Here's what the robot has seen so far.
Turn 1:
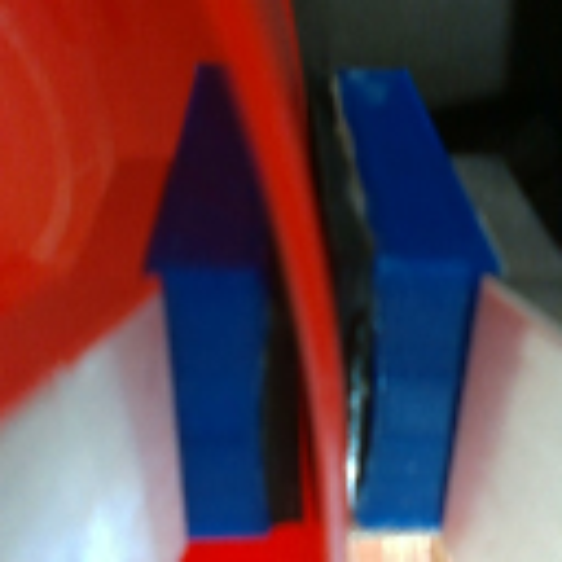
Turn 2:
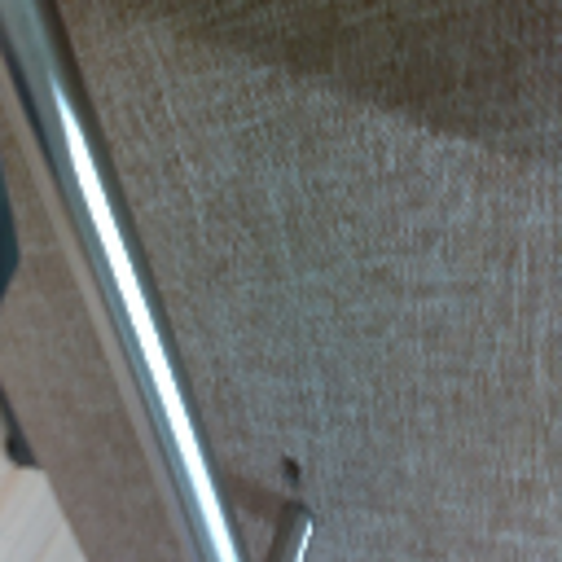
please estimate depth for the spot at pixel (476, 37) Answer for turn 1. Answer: 10.4 in.
